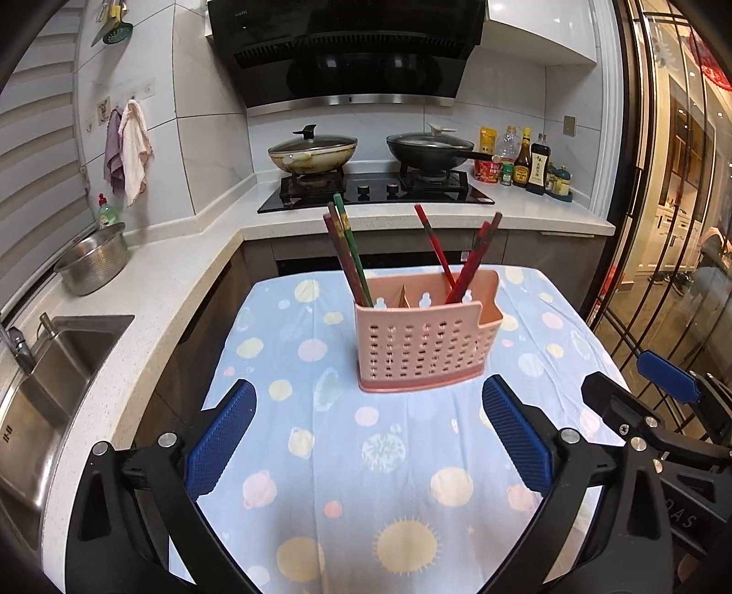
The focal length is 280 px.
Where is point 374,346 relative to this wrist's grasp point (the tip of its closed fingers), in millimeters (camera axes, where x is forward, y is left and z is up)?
(187, -8, -22)

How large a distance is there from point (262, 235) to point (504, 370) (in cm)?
66.9

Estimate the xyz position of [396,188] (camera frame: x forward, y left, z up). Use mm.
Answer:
(830, -92, 336)

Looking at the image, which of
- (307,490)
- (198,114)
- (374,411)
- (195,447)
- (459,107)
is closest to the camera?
(195,447)

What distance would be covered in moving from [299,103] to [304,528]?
1.289 metres

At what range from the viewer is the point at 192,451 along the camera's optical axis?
0.200ft

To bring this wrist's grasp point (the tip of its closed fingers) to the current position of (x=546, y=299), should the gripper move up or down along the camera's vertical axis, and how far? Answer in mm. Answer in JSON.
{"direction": "up", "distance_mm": 29}

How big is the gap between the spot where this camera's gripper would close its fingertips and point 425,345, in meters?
0.198

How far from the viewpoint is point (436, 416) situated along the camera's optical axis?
0.329m

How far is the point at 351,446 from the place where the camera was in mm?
300

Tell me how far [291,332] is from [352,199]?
0.532 m

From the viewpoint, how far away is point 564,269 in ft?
2.852

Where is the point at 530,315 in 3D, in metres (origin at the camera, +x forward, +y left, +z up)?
(0.477, -0.314, -0.036)

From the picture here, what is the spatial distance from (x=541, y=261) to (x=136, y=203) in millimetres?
1365

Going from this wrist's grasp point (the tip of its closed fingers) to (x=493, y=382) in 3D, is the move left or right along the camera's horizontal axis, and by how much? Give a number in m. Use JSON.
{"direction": "right", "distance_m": 0.051}

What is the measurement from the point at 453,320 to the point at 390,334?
0.070 meters

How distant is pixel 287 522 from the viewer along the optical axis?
0.218 m

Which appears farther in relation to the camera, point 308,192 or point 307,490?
point 308,192

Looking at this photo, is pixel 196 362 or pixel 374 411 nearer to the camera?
pixel 374 411

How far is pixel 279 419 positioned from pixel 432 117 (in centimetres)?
126.9

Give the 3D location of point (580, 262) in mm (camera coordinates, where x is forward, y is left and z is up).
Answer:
(853, -824, 133)

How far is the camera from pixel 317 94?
91.1cm

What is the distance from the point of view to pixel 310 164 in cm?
81.4

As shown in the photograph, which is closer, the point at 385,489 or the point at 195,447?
the point at 195,447

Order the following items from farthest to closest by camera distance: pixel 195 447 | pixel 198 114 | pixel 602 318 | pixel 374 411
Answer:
pixel 602 318 → pixel 198 114 → pixel 374 411 → pixel 195 447

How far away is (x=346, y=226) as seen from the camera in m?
0.288

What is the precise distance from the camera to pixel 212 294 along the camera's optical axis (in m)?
0.564
